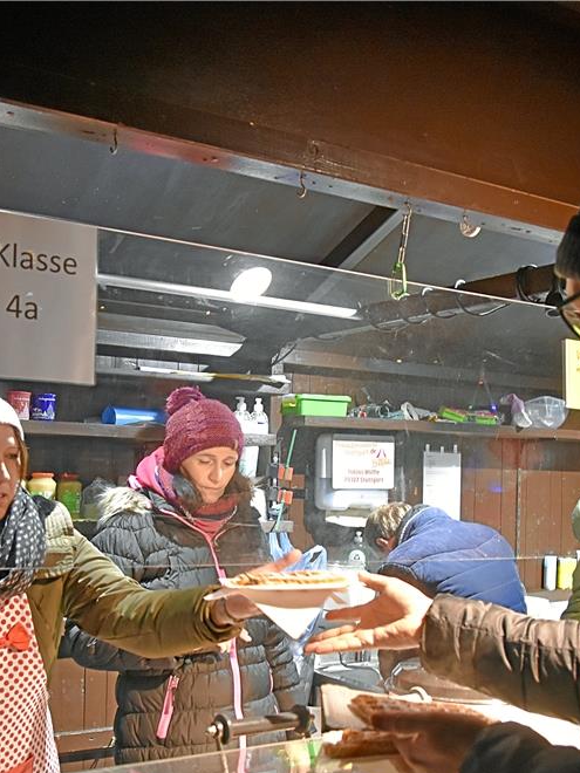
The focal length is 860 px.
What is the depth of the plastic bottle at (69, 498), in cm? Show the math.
Endpoints: (75, 473), (75, 519)
Real size ≈ 6.7 cm
Size in the image = 519 − 473 = 46 px
Depth = focal length × real size ÷ size in the image = 860 × 6.7 ÷ 46 = 125.3 cm
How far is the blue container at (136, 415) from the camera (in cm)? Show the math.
Endpoints: (101, 414), (164, 419)
Real size ≈ 9.2 cm
Size in the image = √((164 − 101)² + (419 − 414)²) = 63 px
Depth = focal length × real size ÷ size in the image = 860 × 9.2 ÷ 63 = 125.6 cm
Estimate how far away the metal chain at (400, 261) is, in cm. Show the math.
Endpoints: (404, 206), (398, 299)
Real size ≈ 16.9 cm
Size in the image = √((404 − 398)² + (299 − 206)²) = 93 px
Depth = focal length × real size ÷ size in the image = 860 × 16.9 ÷ 93 = 156.3 cm
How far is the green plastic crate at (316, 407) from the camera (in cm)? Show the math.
Endpoints: (281, 404), (351, 405)
Real size ≈ 12.0 cm
Size in the image = √((351 − 281)² + (405 − 404)²) = 70 px
Depth = focal length × real size ÷ size in the image = 860 × 12.0 ÷ 70 = 147.4 cm
